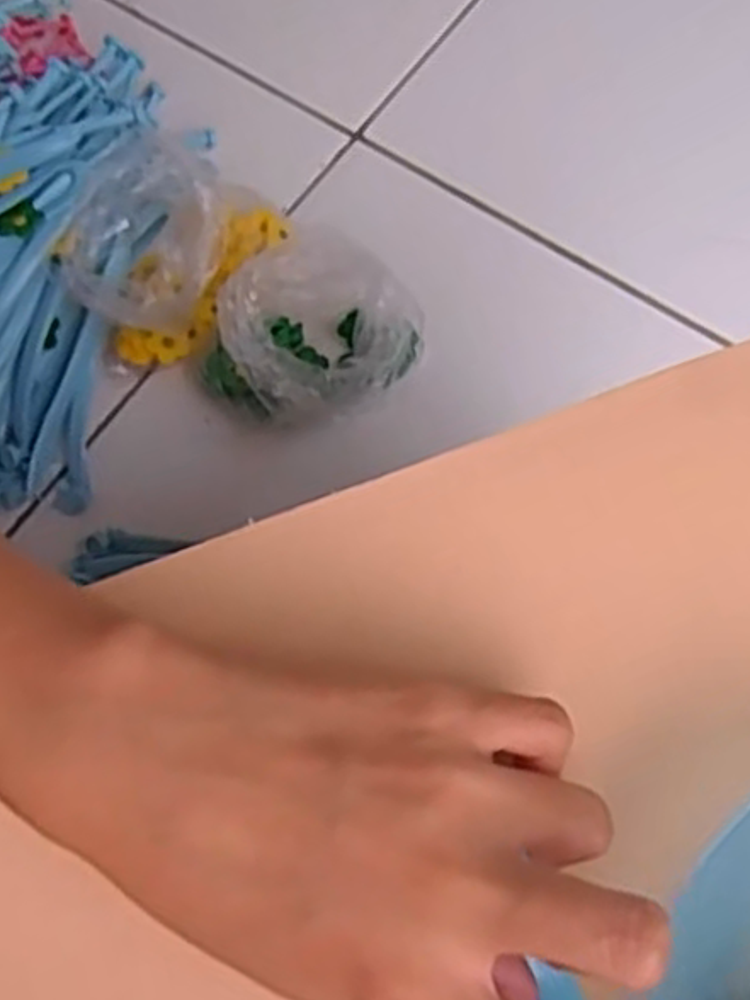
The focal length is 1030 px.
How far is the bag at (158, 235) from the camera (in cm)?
57.2
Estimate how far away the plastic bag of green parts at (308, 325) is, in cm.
55.4
